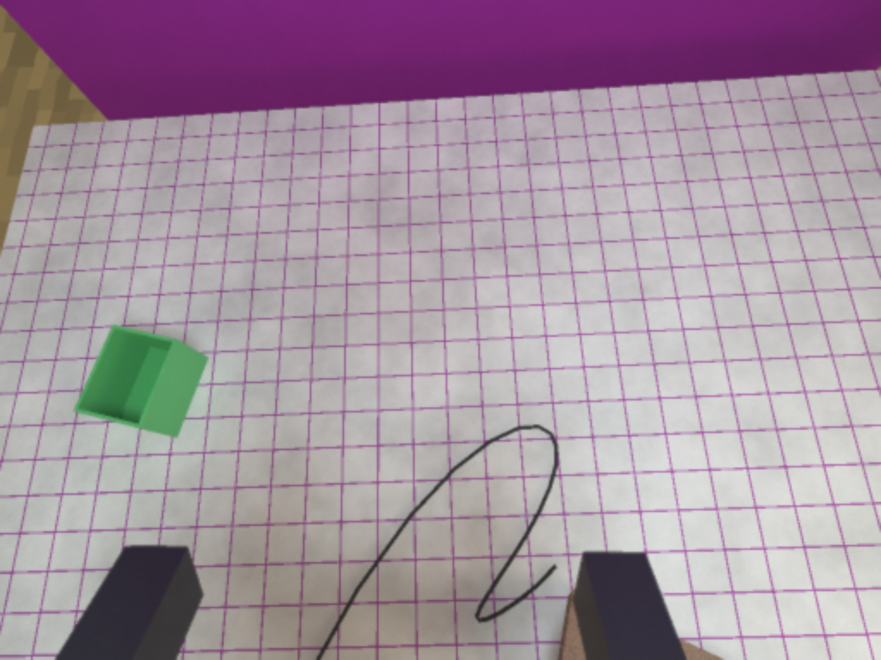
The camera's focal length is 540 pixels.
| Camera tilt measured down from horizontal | 71 degrees |
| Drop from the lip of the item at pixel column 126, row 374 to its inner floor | 4.8 cm |
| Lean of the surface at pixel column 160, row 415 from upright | 0 degrees |
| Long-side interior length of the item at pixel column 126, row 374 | 6.4 cm |
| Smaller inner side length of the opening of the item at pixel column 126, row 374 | 4.9 cm |
